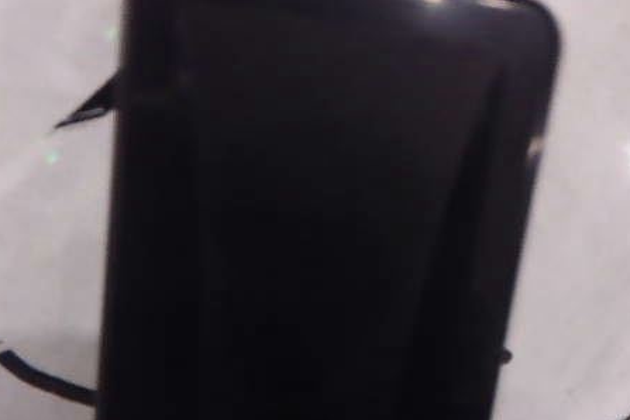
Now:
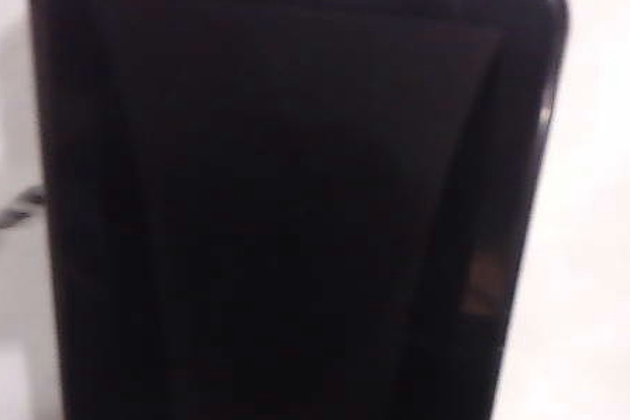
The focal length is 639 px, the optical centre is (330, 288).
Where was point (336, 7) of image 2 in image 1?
moved
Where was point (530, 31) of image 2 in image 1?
on the gripper
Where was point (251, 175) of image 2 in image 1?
moved
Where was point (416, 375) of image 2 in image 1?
moved
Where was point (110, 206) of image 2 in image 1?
moved
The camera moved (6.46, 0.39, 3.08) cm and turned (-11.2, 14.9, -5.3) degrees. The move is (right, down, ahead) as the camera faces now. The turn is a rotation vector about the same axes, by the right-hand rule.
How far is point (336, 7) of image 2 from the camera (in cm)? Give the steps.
Same point in image 1: it moved, so can't triangulate
Estimated depth: about 6.3 cm
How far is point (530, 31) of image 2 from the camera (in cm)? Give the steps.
Same point in image 1: it moves with the camera, so can't triangulate
Estimated depth: about 6.4 cm
